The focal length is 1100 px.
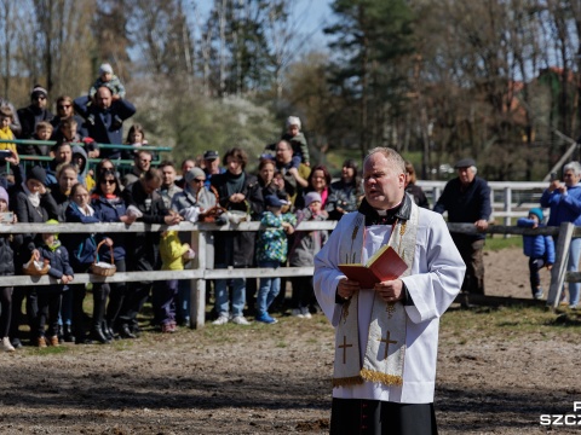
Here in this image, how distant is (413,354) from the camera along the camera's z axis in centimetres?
536

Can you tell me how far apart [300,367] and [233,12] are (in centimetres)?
4964

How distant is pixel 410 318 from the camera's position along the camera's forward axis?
5305mm

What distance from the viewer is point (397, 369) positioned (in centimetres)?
529

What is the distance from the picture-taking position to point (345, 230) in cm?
558

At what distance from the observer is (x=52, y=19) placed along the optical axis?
4431 centimetres

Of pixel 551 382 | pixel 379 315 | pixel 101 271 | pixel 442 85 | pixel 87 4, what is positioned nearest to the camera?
pixel 379 315

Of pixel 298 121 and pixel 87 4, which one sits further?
pixel 87 4

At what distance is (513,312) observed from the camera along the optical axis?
43.4ft

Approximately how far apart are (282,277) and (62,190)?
3.24m

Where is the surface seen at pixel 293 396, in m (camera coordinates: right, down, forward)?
(0.02, 1.46, 8.93)

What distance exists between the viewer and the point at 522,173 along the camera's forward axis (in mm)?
50939

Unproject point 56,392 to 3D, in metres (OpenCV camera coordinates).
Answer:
(-1.92, 1.43, 8.92)

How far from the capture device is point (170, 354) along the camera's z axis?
10.9 meters

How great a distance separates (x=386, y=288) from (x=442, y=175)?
54105 mm

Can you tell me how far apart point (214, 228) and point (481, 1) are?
4227 cm

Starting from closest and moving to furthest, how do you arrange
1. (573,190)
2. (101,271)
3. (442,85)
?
(101,271)
(573,190)
(442,85)

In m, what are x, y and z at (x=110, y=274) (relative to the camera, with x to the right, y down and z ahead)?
(-1.88, 0.60, 11.43)

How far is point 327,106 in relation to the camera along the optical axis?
62.5 meters

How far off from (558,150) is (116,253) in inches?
1666

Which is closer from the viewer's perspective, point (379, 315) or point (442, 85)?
point (379, 315)

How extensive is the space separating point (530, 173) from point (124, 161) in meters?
38.4

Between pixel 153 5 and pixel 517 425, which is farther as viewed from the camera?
pixel 153 5
